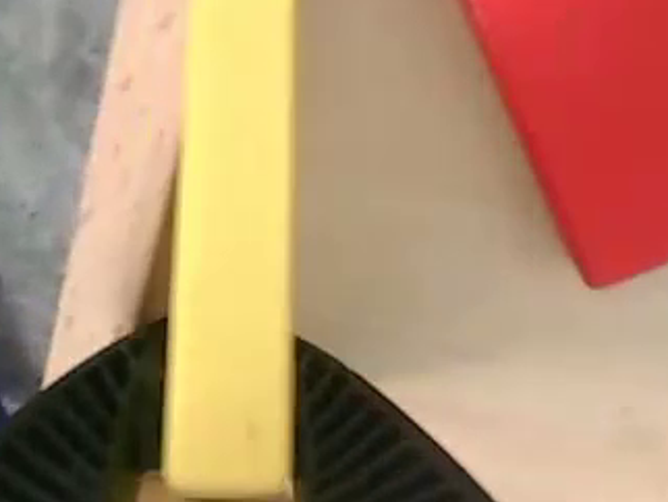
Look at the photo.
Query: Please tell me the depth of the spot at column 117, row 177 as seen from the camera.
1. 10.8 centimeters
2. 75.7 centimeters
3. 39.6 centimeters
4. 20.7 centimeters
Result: 1
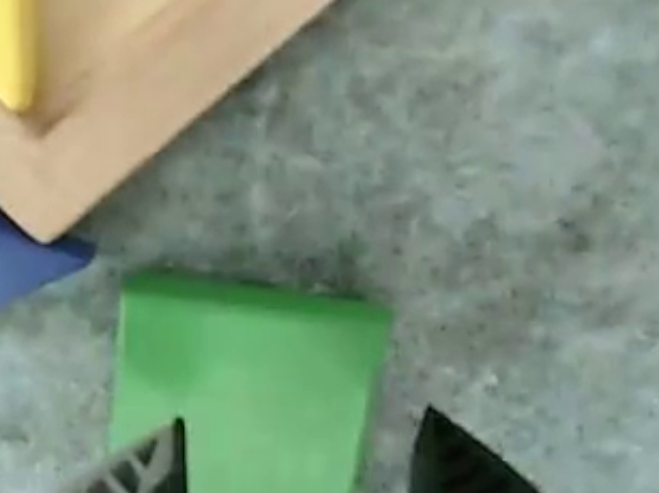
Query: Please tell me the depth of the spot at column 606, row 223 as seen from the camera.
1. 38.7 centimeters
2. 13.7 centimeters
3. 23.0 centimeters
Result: 2
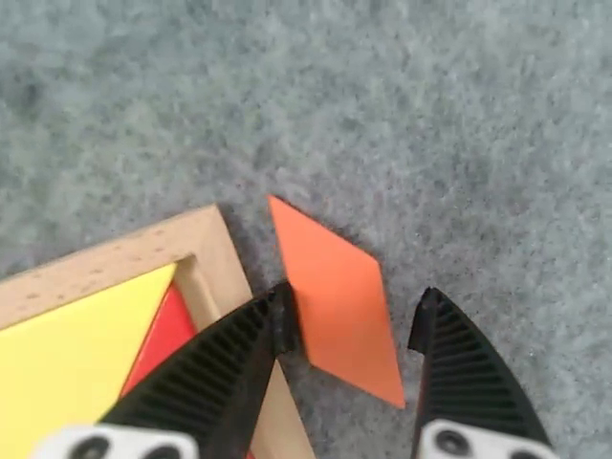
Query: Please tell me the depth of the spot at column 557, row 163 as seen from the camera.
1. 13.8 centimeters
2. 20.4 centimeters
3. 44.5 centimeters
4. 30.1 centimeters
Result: 1
